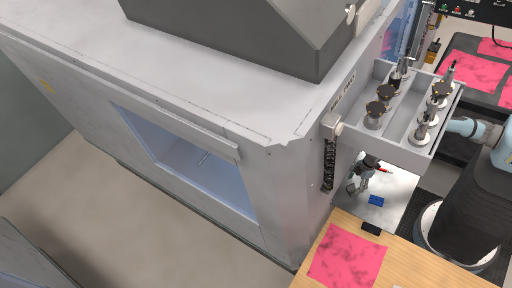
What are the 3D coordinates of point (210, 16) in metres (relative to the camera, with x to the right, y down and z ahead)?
(-0.153, -0.429, 1.139)

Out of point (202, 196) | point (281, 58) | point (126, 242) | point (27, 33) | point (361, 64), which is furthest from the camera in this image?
point (126, 242)

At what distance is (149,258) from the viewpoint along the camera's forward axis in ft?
8.948

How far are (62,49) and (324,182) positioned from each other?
1227 mm

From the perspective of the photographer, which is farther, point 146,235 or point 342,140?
point 146,235

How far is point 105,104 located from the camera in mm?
1648

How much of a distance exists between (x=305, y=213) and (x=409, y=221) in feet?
5.099

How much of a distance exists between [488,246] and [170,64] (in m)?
1.923

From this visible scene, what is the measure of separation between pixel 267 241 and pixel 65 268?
6.395 ft

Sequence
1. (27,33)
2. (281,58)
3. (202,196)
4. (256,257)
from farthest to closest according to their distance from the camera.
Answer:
1. (256,257)
2. (202,196)
3. (27,33)
4. (281,58)

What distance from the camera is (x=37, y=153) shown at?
11.390 ft

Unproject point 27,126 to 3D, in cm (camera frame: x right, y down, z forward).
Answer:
(-221.6, -17.0, 328.1)

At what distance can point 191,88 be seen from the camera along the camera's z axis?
3.844 ft

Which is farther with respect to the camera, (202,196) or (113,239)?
(113,239)

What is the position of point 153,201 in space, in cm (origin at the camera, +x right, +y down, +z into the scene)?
(-91.8, 51.5, 303.2)

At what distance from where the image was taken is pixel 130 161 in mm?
2408

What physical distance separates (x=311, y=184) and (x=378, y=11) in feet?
2.277

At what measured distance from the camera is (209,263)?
8.635ft

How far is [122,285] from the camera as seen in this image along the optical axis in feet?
8.636

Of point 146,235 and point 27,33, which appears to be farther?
point 146,235

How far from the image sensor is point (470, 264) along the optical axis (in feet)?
6.939

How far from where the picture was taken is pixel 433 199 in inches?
104.54

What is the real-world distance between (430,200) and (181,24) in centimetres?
232.9
